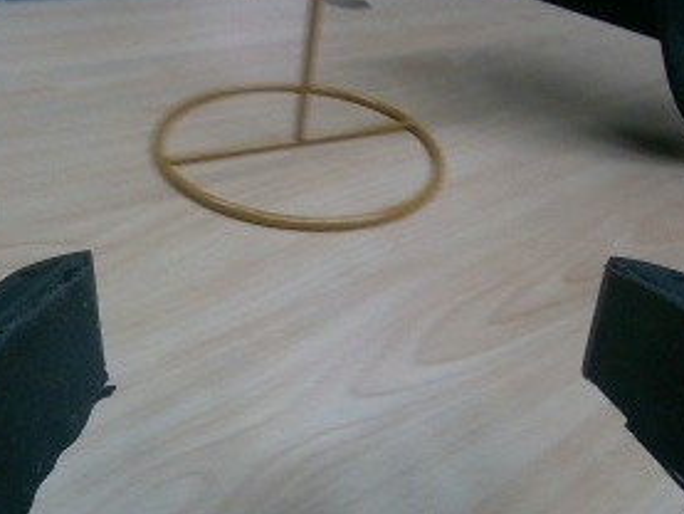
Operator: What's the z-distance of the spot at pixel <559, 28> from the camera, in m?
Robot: roughly 0.575 meters
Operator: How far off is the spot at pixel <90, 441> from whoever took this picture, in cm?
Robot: roughly 15.0 centimeters
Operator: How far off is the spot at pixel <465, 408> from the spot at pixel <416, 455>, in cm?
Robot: roughly 2.6 centimeters
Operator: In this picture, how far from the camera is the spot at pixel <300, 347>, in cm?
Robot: roughly 18.9 centimeters
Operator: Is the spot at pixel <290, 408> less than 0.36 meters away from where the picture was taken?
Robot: yes
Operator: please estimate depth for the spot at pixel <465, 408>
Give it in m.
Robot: roughly 0.180 meters
